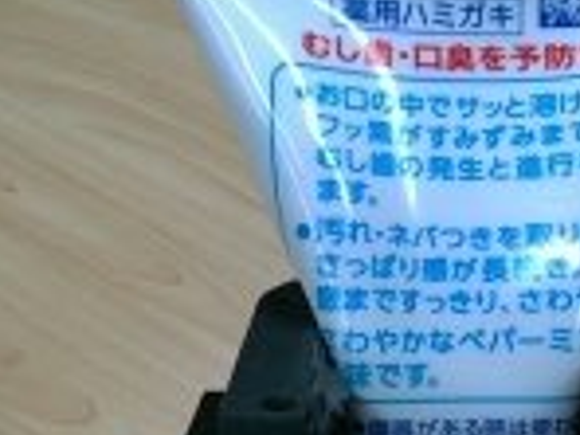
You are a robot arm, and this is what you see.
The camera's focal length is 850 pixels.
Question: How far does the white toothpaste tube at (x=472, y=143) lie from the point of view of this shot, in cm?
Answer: 8.0 cm.

